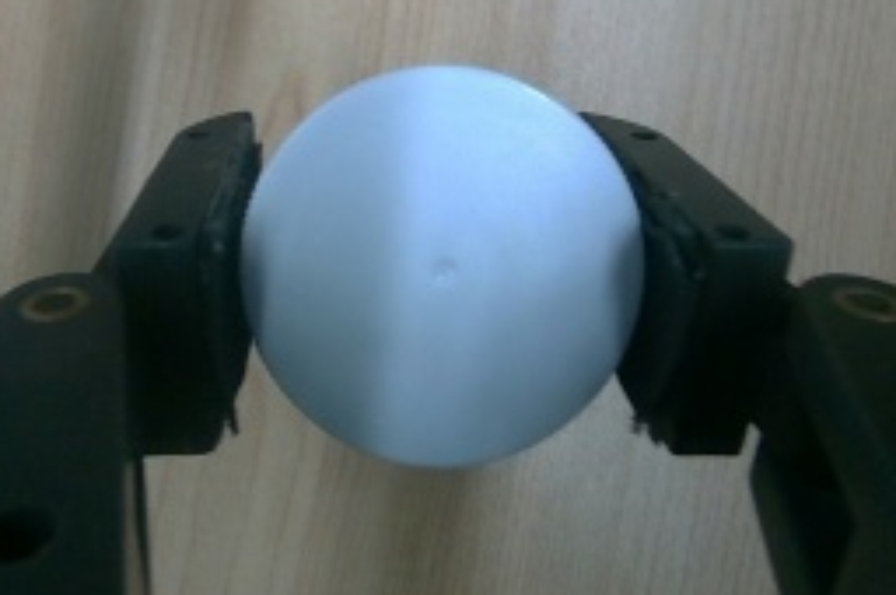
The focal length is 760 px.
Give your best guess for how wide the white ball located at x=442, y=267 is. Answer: Around 4.5 centimetres across.
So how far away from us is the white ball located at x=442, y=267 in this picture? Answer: Roughly 8.3 centimetres.
